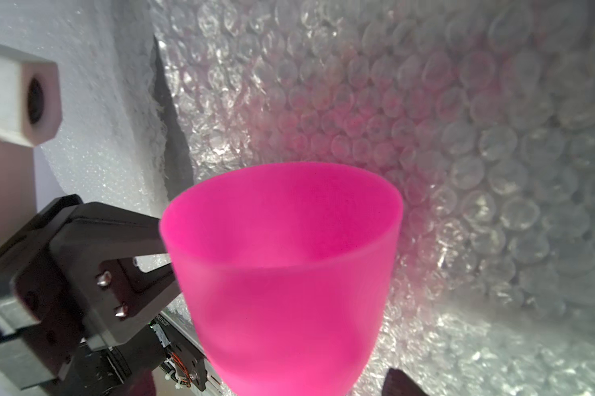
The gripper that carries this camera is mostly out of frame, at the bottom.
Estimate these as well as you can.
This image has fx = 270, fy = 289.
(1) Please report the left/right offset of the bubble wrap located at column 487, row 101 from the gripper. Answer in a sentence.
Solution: The left/right gap between the gripper fingers and the bubble wrap located at column 487, row 101 measures 6.7 cm right.
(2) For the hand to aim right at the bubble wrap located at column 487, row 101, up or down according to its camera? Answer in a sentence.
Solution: To face the bubble wrap located at column 487, row 101 head-on, the arm should shift in its camera frame up.
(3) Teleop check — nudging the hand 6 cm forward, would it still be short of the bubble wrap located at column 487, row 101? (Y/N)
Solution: N
